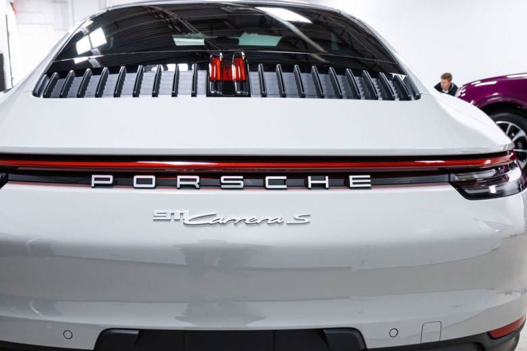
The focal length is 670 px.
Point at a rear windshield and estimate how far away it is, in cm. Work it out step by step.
Location: (224, 32)
Endpoints: (77, 32), (376, 38)
Apparent size = √((376 - 77)² + (38 - 32)²) = 299 px
Real size ≈ 129.4 cm
Distance = focal length × real size / apparent size = 670 × 129.4 / 299 = 290.0 cm
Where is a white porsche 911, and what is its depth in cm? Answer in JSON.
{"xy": [225, 227], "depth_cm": 178.3}
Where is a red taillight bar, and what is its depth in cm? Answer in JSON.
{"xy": [221, 163], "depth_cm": 184.0}
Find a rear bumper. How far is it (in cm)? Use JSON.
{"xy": [225, 264], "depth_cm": 179.3}
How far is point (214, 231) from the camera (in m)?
1.780
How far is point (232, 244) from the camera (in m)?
1.781
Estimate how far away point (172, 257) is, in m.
1.791
